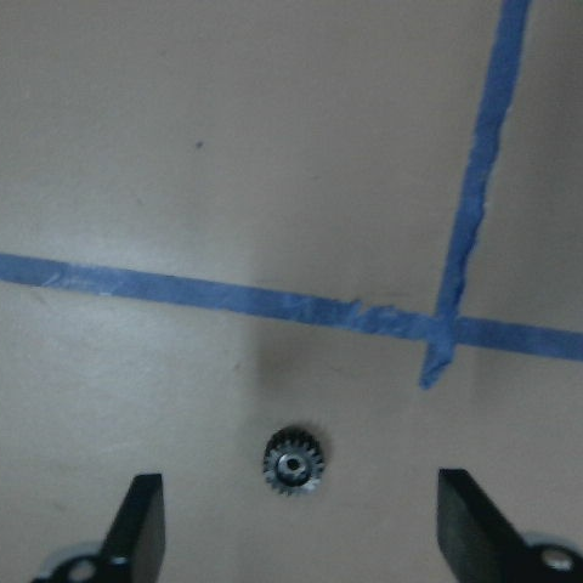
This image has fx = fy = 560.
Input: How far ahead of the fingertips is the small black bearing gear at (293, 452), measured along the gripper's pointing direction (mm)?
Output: 40 mm
